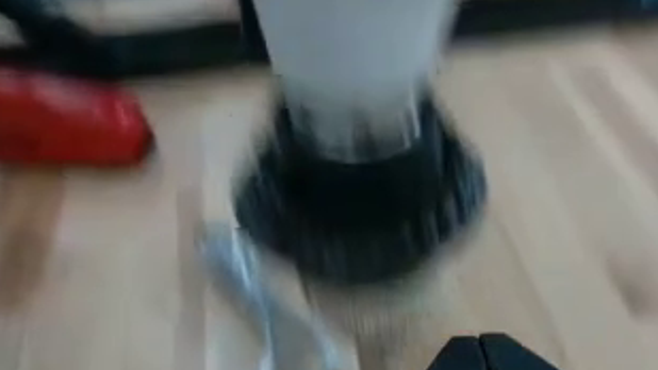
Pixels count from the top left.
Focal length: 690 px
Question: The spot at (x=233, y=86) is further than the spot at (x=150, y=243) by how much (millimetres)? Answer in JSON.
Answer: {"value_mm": 139}

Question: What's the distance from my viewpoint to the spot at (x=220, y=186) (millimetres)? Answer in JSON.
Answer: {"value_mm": 489}

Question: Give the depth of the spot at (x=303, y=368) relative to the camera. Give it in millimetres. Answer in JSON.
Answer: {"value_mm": 348}

